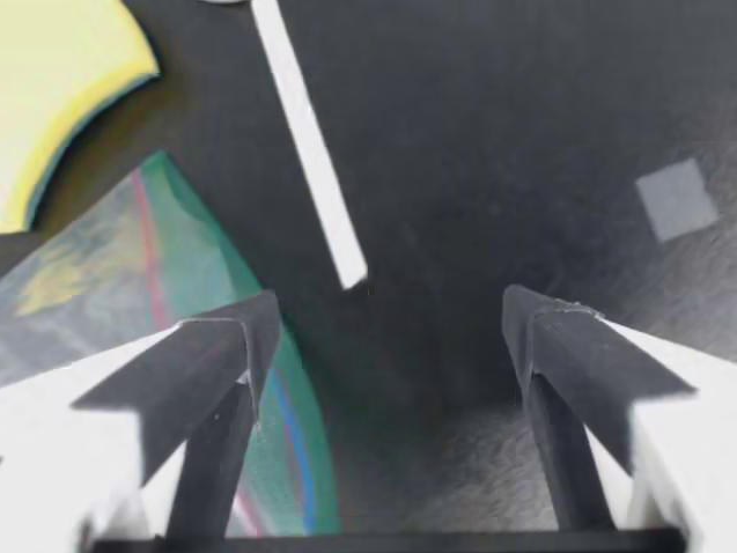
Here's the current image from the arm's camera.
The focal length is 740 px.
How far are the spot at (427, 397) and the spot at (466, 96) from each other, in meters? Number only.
0.098
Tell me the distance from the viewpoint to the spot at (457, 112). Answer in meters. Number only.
0.241
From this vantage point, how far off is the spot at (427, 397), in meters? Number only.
0.234
